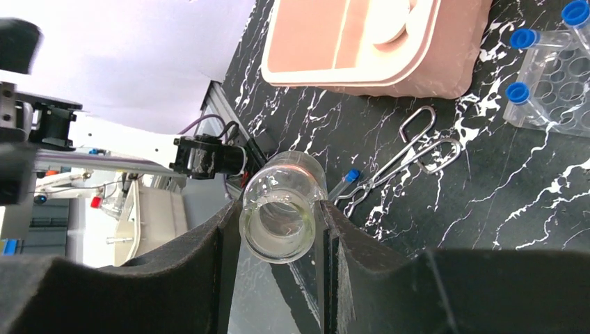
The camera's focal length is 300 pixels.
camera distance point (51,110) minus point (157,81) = -292 millimeters.
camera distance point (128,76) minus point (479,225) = 476 millimeters.
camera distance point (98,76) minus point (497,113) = 453 millimeters.
